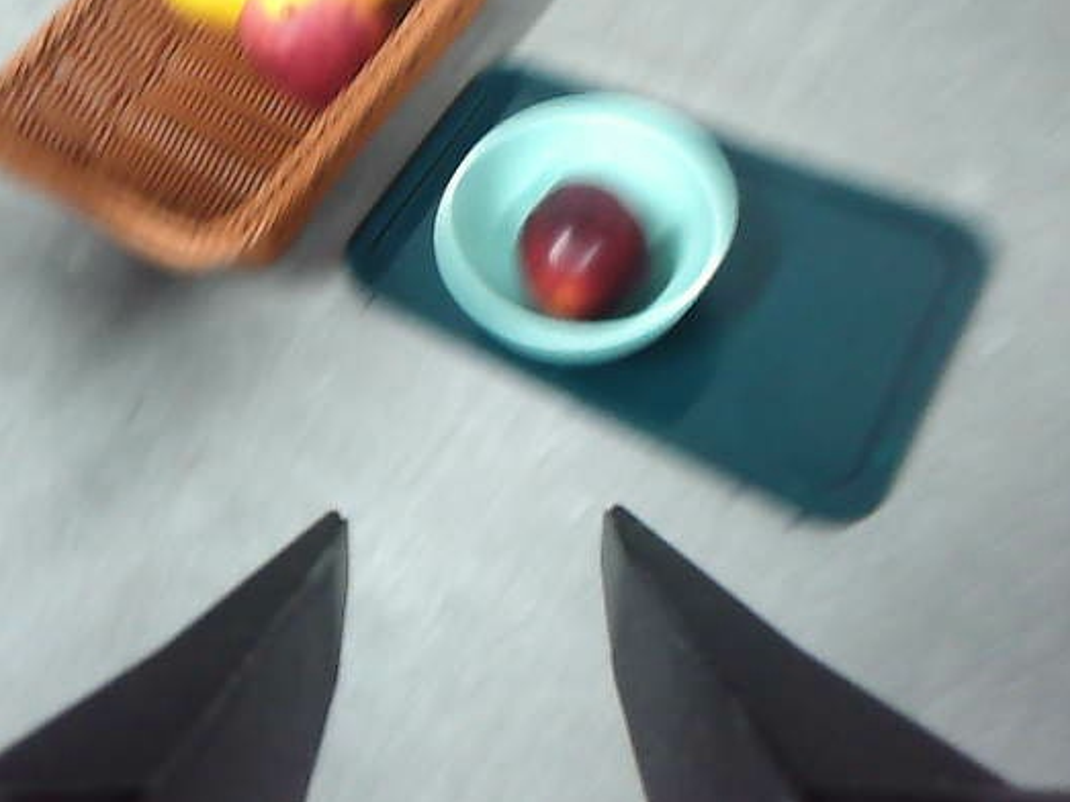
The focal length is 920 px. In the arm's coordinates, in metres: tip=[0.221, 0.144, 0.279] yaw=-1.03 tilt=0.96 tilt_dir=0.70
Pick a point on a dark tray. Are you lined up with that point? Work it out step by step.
Dark tray: at (845, 342)
Where the gripper would land if it went straight down: (619, 777)
Gap right in the image ≈ 0.111 m
Gap up in the image ≈ 0.165 m
Image right, in the arm's axes = (cos(yaw), sin(yaw)) = (cos(-1.03), sin(-1.03)) = (0.515, -0.857)
Image up, in the arm's axes = (-sin(yaw), cos(yaw)) = (0.857, 0.515)
Move = gap right * image right + gap up * image up = 0.111 * (0.515, -0.857) + 0.165 * (0.857, 0.515) = (0.199, -0.010) m
New position = tip + move = (0.221, 0.144) + (0.199, -0.010) = (0.420, 0.134) m
Distance to move = sqrt(0.199^2 + (-0.010)^2) = 0.199 m
Lined up (within 0.02 m)? 0.199 >= 0.02, so no
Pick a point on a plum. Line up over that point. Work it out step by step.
Plum: at (584, 250)
Where the gripper would land if it went straight down: (619, 777)
Gap right in the image ≈ 0.006 m (measured parallel to the ground, though from here the point appears left of the landing spot)
Gap up in the image ≈ 0.184 m
Image right, in the arm's axes = (cos(yaw), sin(yaw)) = (cos(-1.03), sin(-1.03)) = (0.515, -0.857)
Image up, in the arm's axes = (-sin(yaw), cos(yaw)) = (0.857, 0.515)
Move = gap right * image right + gap up * image up = 0.006 * (0.515, -0.857) + 0.184 * (0.857, 0.515) = (0.161, 0.090) m
New position = tip + move = (0.221, 0.144) + (0.161, 0.090) = (0.382, 0.234) m
Distance to move = sqrt(0.161^2 + 0.090^2) = 0.184 m
Lined up already (within 0.02 m)? 0.184 >= 0.02, so no
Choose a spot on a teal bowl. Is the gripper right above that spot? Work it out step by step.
Teal bowl: at (680, 181)
Where the gripper would land if it went straight down: (619, 777)
Gap right in the image ≈ 0.049 m
Gap up in the image ≈ 0.228 m
Image right, in the arm's axes = (cos(yaw), sin(yaw)) = (cos(-1.03), sin(-1.03)) = (0.515, -0.857)
Image up, in the arm's axes = (-sin(yaw), cos(yaw)) = (0.857, 0.515)
Move = gap right * image right + gap up * image up = 0.049 * (0.515, -0.857) + 0.228 * (0.857, 0.515) = (0.221, 0.075) m
New position = tip + move = (0.221, 0.144) + (0.221, 0.075) = (0.442, 0.219) m
Distance to move = sqrt(0.221^2 + 0.075^2) = 0.233 m
Lined up (within 0.02 m)? 0.233 >= 0.02, so no
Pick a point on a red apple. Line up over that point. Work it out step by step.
Red apple: at (311, 31)
Where the gripper would land if it went straight down: (619, 777)
Gap right in the image ≈ -0.116 m
Gap up in the image ≈ 0.318 m
Image right, in the arm's axes = (cos(yaw), sin(yaw)) = (cos(-1.03), sin(-1.03)) = (0.515, -0.857)
Image up, in the arm's axes = (-sin(yaw), cos(yaw)) = (0.857, 0.515)
Move = gap right * image right + gap up * image up = -0.116 * (0.515, -0.857) + 0.318 * (0.857, 0.515) = (0.213, 0.263) m
New position = tip + move = (0.221, 0.144) + (0.213, 0.263) = (0.434, 0.407) m
Distance to move = sqrt(0.213^2 + 0.263^2) = 0.338 m
Lined up already (within 0.02 m)? 0.338 >= 0.02, so no
